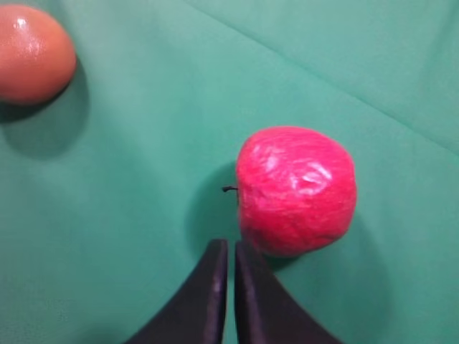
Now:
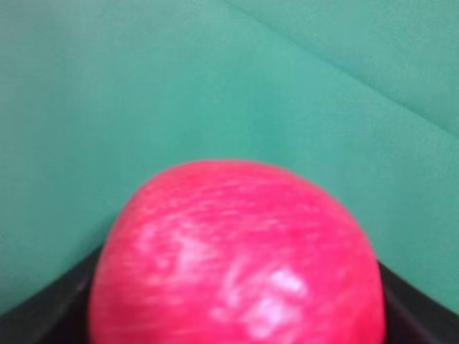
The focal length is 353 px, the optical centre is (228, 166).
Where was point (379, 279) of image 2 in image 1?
on the gripper
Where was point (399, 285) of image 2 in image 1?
on the gripper
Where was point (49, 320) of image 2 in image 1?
on the gripper
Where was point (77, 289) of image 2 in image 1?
on the gripper
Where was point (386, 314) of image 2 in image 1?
on the gripper
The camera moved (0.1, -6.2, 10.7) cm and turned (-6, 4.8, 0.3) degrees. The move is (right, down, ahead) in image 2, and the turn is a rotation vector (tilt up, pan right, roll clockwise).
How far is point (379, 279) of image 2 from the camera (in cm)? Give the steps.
In image 1: it moves with the camera, so can't triangulate
Estimated depth ≈ 9.7 cm
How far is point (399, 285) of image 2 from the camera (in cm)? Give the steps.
In image 1: it moves with the camera, so can't triangulate
Estimated depth ≈ 9.1 cm
